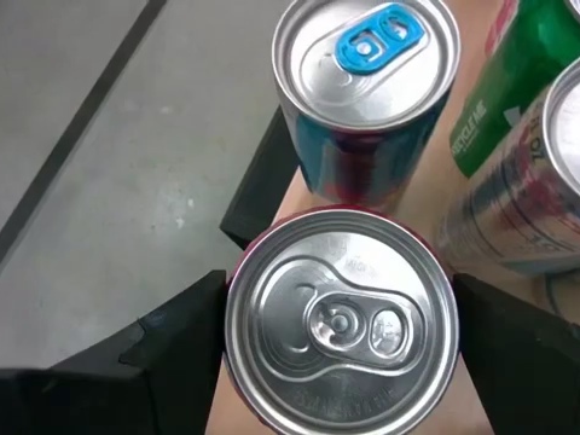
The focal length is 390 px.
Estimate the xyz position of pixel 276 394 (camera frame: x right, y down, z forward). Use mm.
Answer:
(-3, 37, 80)

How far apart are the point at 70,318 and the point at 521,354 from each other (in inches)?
56.94

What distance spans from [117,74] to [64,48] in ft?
0.88

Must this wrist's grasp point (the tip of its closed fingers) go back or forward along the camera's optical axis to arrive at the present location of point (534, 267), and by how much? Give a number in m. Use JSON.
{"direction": "forward", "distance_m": 0.027}

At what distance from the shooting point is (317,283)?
85 mm

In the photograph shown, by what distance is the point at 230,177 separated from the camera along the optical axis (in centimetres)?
131.7

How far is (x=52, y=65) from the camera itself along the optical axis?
1.54 meters

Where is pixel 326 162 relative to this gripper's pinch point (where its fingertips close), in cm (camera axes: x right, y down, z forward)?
(-0.3, -3.8, 1.6)

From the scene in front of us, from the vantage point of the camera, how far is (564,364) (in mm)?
60

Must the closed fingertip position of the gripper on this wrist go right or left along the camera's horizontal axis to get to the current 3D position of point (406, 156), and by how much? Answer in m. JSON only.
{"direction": "right", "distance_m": 0.022}

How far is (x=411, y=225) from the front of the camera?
0.730 ft

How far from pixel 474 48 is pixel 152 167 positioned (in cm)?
127.0

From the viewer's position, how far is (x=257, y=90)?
1387 millimetres

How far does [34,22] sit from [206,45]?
74.1 centimetres

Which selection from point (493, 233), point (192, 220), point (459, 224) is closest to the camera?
point (493, 233)

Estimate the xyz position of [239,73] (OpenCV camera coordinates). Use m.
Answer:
(-0.179, -0.518, 1.415)

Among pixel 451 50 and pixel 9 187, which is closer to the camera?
pixel 451 50

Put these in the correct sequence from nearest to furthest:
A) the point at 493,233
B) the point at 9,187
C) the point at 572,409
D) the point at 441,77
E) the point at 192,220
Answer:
the point at 572,409 → the point at 441,77 → the point at 493,233 → the point at 192,220 → the point at 9,187

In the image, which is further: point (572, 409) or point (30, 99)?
point (30, 99)

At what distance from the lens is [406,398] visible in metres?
0.08

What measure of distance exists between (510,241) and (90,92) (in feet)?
5.43

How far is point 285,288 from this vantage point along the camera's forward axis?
8.6 centimetres

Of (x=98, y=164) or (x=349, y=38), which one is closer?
(x=349, y=38)

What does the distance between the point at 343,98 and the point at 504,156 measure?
58 millimetres

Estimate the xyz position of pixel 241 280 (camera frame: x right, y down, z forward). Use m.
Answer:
(-0.011, 0.014, 0.088)

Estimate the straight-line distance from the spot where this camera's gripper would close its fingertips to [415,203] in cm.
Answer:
13.4

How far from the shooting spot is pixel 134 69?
1.48 metres
